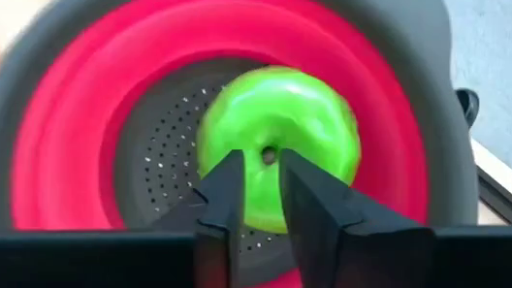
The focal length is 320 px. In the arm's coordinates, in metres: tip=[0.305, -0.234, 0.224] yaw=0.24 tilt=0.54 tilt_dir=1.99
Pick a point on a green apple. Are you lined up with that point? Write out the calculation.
Green apple: pixel (276, 111)
Going straight down, the gripper lands at: (269, 166)
Gap right in the image ≈ 0.004 m
Gap up in the image ≈ 0.023 m
Image right, in the arm's axes = (cos(yaw), sin(yaw)) = (cos(0.24), sin(0.24)) = (0.971, 0.238)
Image up, in the arm's axes = (-sin(yaw), cos(yaw)) = (-0.238, 0.971)
Move = gap right × image right + gap up × image up = 0.004 × (0.971, 0.238) + 0.023 × (-0.238, 0.971) = (-0.002, 0.023) m
Goal = tip + move = (0.305, -0.234) + (-0.002, 0.023) = (0.303, -0.211) m
Length of the move = √((-0.002)² + 0.023²) = 0.023 m
Lined up (within 0.02 m)? 0.023 ≥ 0.02, so no
